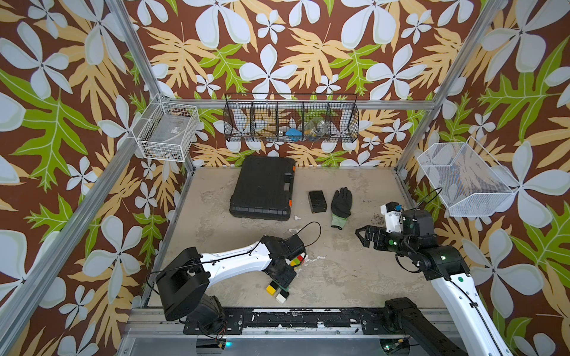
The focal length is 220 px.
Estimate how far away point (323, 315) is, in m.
0.776
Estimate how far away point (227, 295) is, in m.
0.815
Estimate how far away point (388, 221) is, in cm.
64.6
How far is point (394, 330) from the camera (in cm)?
69.7
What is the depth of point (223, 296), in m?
0.816
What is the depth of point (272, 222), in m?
1.022
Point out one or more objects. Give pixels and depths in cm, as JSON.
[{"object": "black green work glove", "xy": [341, 204], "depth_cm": 105.9}, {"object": "black base rail", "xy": [212, 321], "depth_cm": 64.3}, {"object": "small black battery box", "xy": [318, 204], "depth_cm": 101.3}]
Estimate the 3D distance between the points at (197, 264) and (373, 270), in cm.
70.4
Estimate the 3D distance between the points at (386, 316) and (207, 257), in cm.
58.0
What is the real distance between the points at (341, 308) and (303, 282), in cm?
16.1
